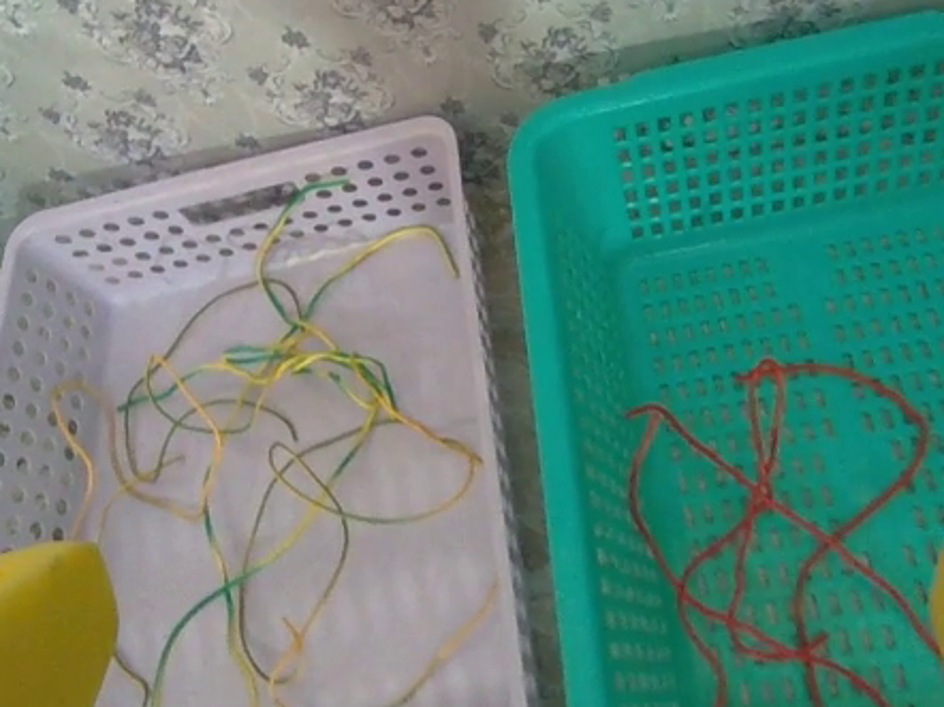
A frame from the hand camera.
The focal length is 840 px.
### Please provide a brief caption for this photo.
Two plastic baskets holding coloured strings

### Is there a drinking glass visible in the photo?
No, there is not.

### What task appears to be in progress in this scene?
Sorting strings by colour into baskets

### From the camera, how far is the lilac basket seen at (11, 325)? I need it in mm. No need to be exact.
430

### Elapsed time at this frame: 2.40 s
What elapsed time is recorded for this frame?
The recorded elapsed time is 2.40 s.

